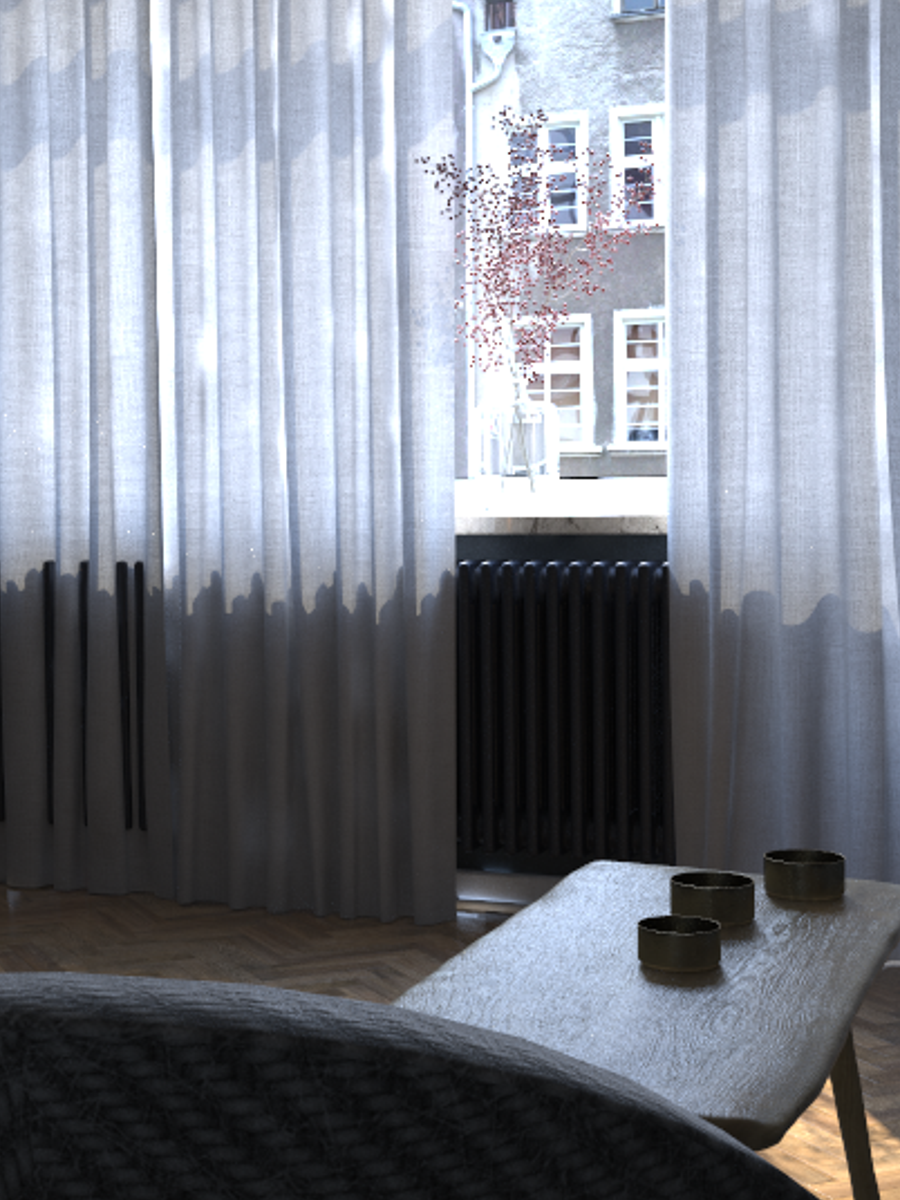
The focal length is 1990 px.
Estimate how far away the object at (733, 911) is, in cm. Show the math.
Endpoints: (637, 933), (844, 891)
True size ≈ 17.9 cm
Size in pixels = √((844 − 637)² + (933 − 891)²) = 211 px
Distance from the camera = focal length × true size ÷ size in pixels = 1990 × 17.9 ÷ 211 = 168.8 cm
